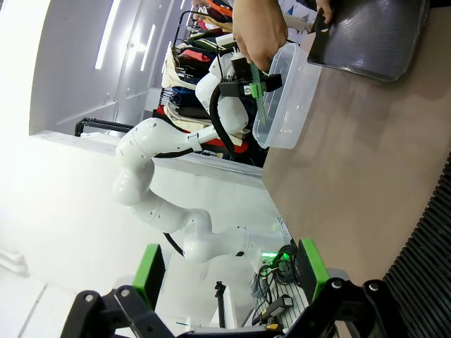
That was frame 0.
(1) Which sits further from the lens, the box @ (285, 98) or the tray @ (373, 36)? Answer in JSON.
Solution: {"value": "box"}
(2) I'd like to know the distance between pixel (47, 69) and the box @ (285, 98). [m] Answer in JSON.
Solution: {"value_m": 2.19}
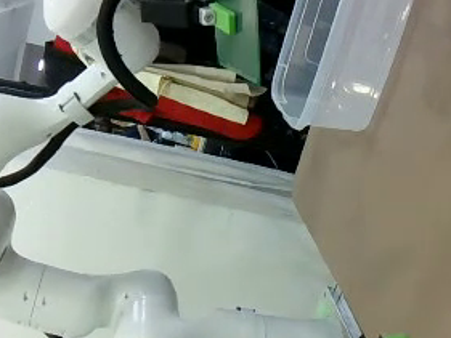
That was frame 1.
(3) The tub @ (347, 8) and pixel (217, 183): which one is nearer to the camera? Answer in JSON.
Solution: {"value": "tub @ (347, 8)"}
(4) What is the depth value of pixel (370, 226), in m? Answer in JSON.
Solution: {"value_m": 0.71}
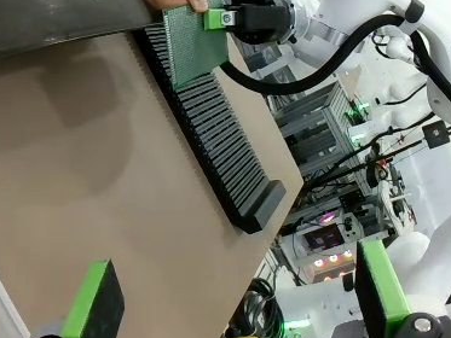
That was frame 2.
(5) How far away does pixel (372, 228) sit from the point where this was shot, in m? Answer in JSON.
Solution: {"value_m": 2.77}
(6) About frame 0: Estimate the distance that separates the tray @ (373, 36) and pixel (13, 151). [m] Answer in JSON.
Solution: {"value_m": 2.71}
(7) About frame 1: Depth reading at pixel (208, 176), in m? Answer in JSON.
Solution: {"value_m": 2.16}
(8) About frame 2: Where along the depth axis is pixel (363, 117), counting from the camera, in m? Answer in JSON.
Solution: {"value_m": 2.84}
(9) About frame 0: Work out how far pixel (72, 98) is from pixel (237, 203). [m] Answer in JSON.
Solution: {"value_m": 2.15}
